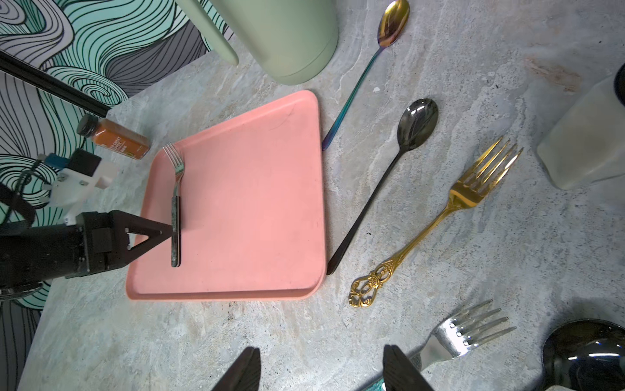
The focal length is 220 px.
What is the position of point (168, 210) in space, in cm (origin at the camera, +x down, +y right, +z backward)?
(2.7, -25.2, -37.4)

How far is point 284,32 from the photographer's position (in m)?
0.25

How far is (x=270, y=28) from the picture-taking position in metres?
0.24

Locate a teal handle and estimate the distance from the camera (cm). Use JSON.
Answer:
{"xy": [463, 334], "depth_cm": 19.0}

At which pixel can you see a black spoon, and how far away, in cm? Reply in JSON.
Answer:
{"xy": [417, 123], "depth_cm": 22.8}

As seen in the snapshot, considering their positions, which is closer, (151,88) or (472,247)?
(472,247)

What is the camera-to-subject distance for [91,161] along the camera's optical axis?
27.8 cm

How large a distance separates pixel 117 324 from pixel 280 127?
1.419ft

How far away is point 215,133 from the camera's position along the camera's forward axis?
35.6 centimetres

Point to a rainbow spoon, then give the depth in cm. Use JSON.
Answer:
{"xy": [393, 21], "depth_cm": 25.6}

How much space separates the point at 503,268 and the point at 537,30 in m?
0.21

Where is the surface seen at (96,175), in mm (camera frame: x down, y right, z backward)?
(-22, -281, -281)

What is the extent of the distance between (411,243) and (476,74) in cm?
16.8

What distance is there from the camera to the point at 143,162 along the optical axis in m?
0.45

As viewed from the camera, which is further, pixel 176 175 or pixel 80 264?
pixel 176 175

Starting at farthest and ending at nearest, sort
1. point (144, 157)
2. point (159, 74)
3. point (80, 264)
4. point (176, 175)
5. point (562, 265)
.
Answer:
1. point (159, 74)
2. point (144, 157)
3. point (176, 175)
4. point (80, 264)
5. point (562, 265)

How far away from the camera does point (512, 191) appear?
19.0 cm

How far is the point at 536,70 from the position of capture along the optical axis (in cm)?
19.8

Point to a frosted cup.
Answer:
(588, 142)

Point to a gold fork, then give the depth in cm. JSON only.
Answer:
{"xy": [440, 217], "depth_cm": 20.9}

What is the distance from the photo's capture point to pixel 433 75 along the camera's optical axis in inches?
9.18

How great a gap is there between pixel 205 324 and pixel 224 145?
0.796 feet
